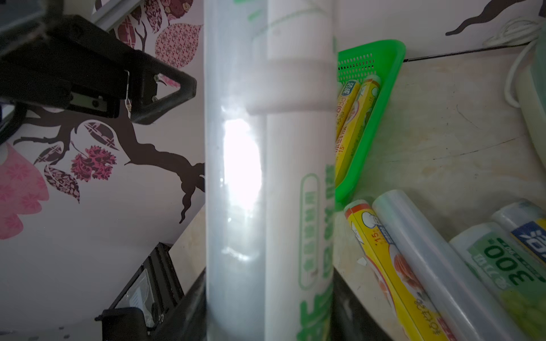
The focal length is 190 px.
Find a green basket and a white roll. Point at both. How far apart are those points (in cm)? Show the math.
Green basket: pixel (378, 58), depth ≈ 41.2 cm
White roll: pixel (475, 315), depth ≈ 17.3 cm
Gap across the image ≈ 34.4 cm
Depth gap = 41.2 − 17.3 = 23.9 cm
Distance = √(gap across the image² + depth gap²) = √(34.4² + 23.9²) = 41.9 cm
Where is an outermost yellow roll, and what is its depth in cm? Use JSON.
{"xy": [351, 133], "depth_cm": 37.0}
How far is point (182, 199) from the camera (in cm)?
61.5
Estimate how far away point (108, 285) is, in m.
0.542
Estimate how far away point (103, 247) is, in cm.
51.5
